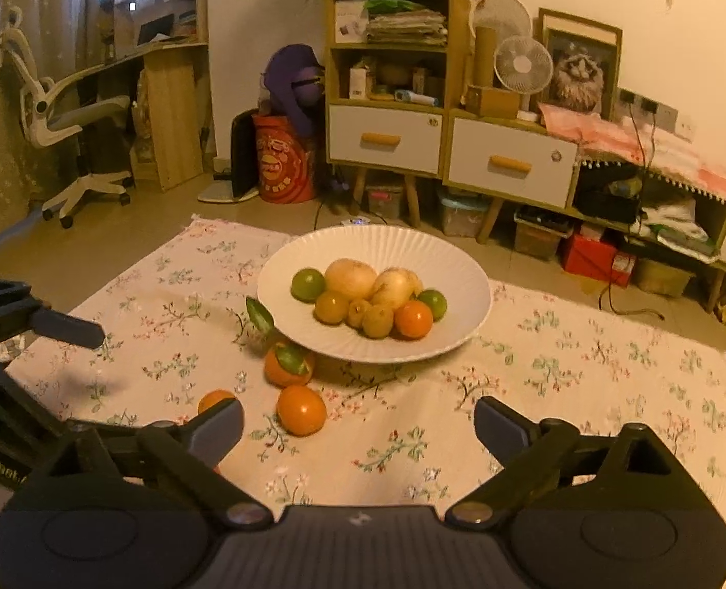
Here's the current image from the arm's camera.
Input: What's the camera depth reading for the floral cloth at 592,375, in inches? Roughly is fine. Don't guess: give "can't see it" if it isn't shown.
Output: In camera coordinates, the floral cloth at 592,375 has a depth of 12 in.
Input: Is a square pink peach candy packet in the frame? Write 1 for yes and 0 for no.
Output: 0
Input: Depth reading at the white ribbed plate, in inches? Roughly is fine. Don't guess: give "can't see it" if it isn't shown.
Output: The white ribbed plate appears at a camera distance of 15 in.
